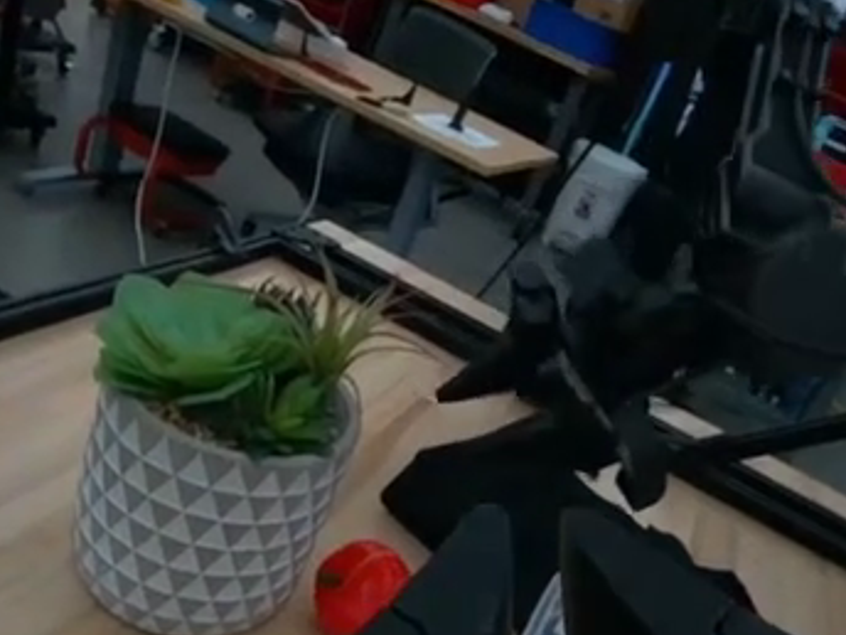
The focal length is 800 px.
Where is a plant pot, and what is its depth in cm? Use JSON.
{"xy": [202, 518], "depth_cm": 38.0}
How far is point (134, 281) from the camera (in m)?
0.404
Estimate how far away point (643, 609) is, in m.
0.075
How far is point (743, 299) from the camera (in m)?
0.410
